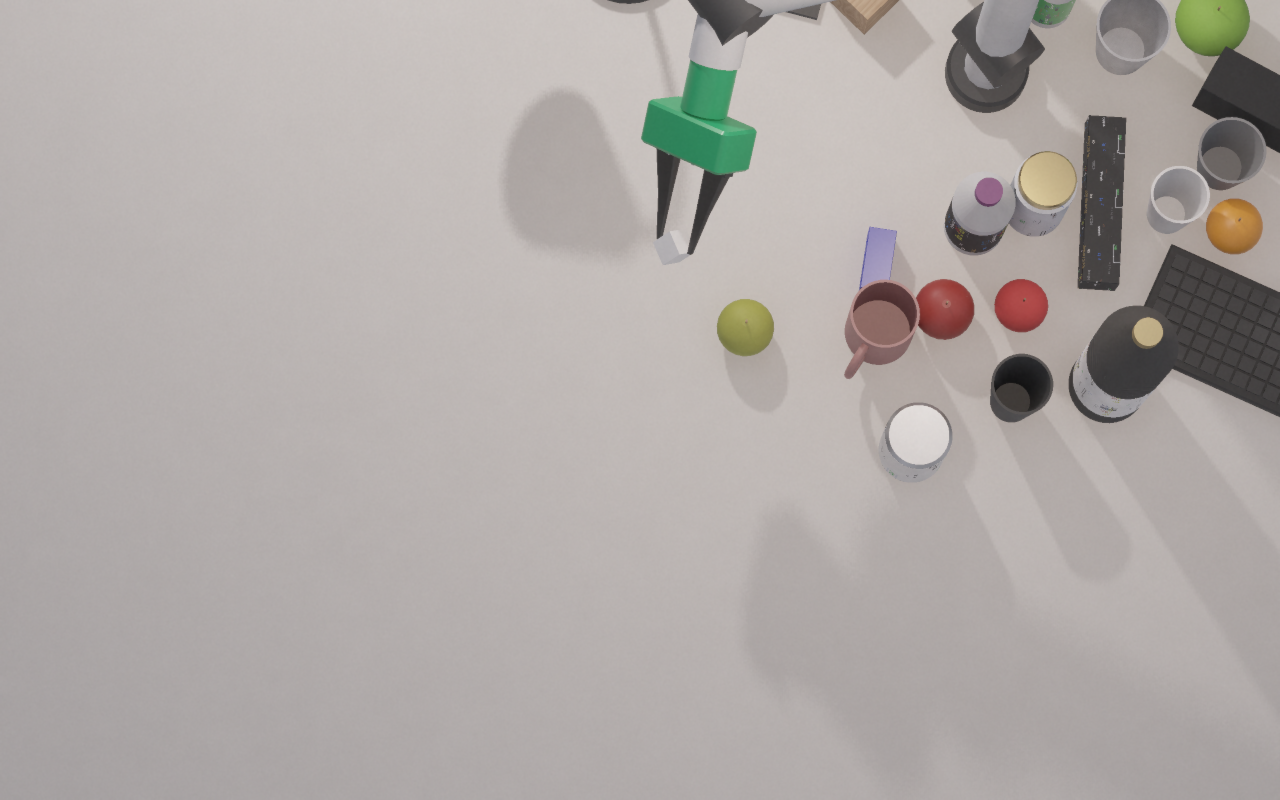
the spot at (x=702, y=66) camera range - 3.5 m.
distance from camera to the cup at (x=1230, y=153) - 3.8 m.
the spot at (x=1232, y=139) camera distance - 3.8 m.
